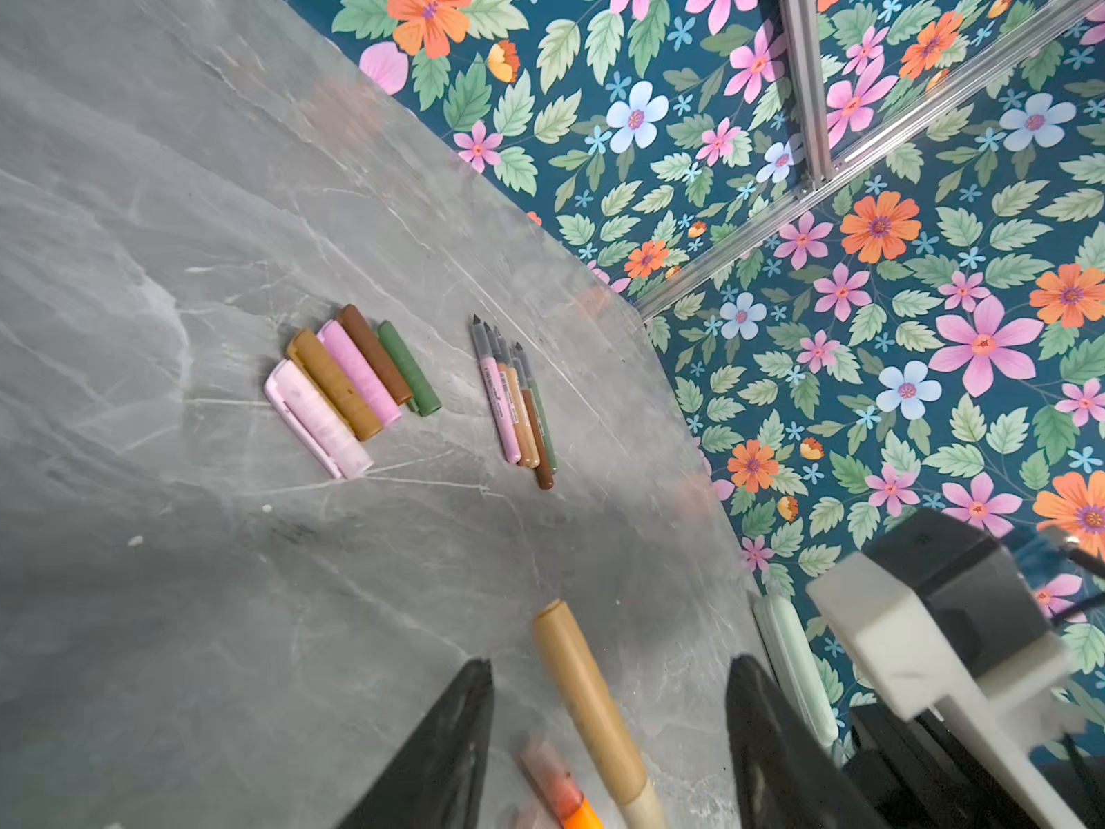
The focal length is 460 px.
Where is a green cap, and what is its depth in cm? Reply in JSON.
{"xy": [423, 404], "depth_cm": 27.4}
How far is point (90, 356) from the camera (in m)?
0.160
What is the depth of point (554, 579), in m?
0.319
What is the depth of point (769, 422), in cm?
84.2
